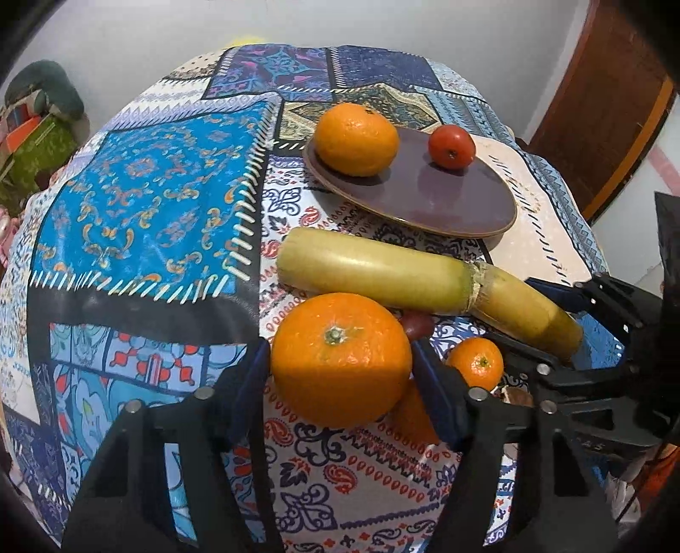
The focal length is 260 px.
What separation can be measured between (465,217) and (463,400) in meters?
0.159

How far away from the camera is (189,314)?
0.135m

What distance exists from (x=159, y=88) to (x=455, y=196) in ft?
1.450

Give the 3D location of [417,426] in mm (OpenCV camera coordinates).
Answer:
(35, 69, 100)

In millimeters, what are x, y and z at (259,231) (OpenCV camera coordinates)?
(-52, -27, 161)

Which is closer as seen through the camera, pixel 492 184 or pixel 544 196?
pixel 492 184

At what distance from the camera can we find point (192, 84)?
274mm

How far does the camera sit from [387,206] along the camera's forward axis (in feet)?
0.598

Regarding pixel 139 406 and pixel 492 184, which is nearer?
pixel 139 406

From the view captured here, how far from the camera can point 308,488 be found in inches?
3.65

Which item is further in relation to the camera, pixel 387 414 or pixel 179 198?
pixel 179 198

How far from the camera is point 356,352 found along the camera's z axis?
0.315 feet

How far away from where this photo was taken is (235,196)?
167 mm

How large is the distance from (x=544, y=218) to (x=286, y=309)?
0.945 feet

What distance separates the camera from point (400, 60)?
0.391m

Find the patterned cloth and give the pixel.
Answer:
(140,187)

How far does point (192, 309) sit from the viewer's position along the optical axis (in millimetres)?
137

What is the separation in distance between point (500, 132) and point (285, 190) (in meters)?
0.423

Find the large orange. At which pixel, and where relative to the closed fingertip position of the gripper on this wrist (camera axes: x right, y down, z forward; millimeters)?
[340, 360], offset (0, -3, -36)
